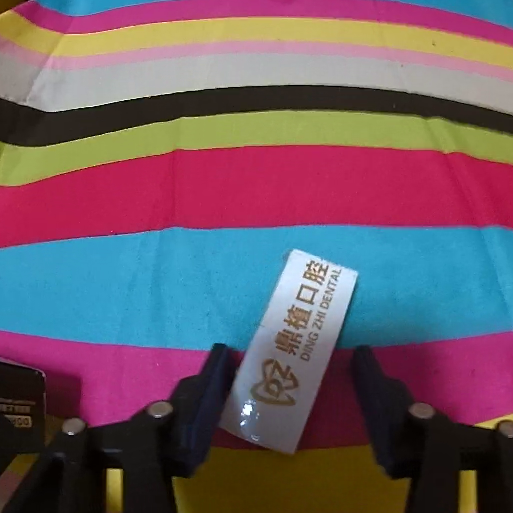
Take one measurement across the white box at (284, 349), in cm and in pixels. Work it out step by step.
Real size ~ 3.0 cm
Edges: (252, 338), (327, 365)
Size in the image = sqrt((327 - 252)**2 + (365 - 338)**2) = 80 px
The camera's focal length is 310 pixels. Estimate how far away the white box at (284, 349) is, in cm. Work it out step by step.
Distance from the camera = focal length * real size / size in the image = 310 * 3.0 / 80 = 11.6 cm
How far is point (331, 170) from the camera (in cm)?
17.5
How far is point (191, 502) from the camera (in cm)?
9.6
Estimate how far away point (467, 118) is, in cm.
21.2
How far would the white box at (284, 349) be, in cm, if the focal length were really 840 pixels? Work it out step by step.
Distance from the camera = focal length * real size / size in the image = 840 * 3.0 / 80 = 31.5 cm
